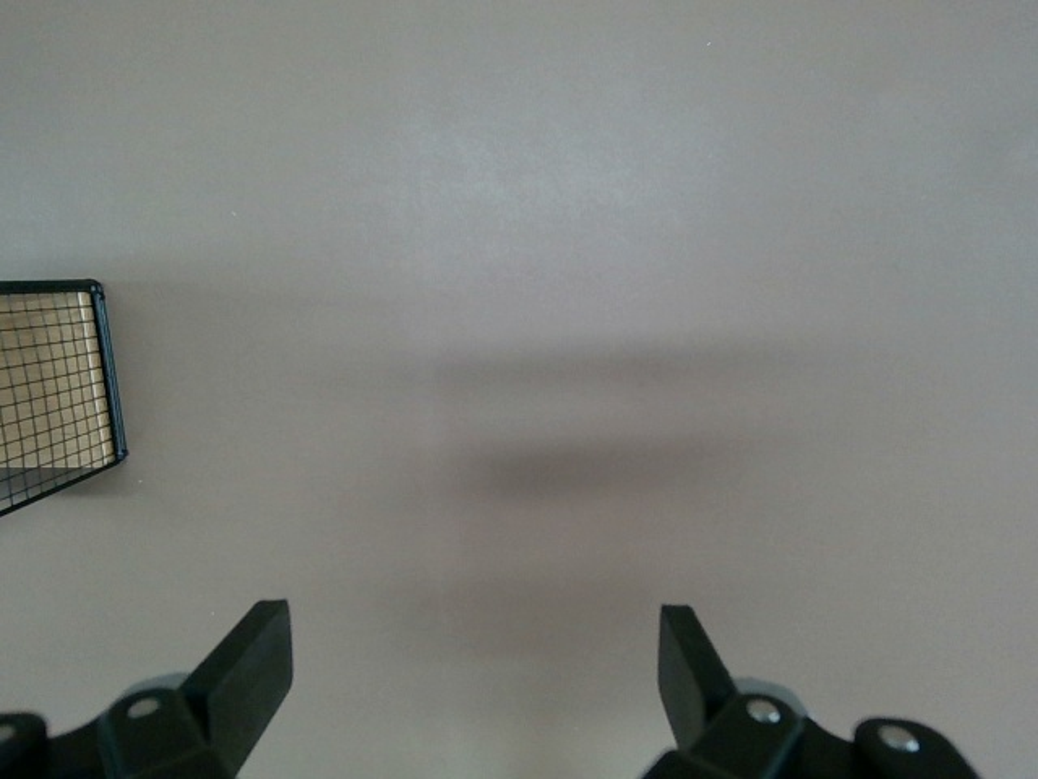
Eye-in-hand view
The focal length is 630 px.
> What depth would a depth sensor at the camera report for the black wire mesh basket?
506 mm
